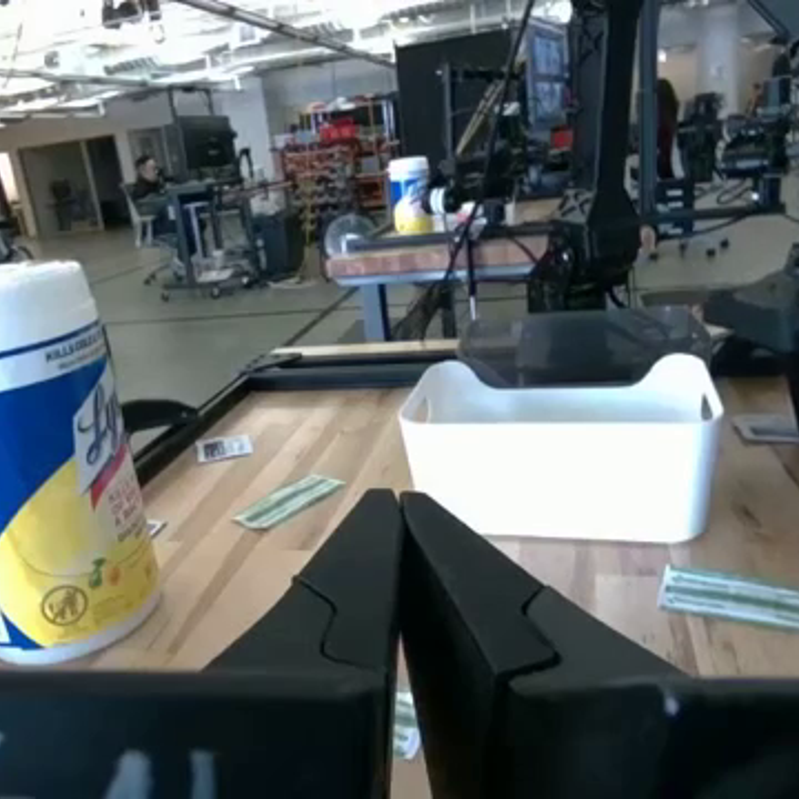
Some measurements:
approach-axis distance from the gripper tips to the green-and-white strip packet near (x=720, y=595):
224 mm
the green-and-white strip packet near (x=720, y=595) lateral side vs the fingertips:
right
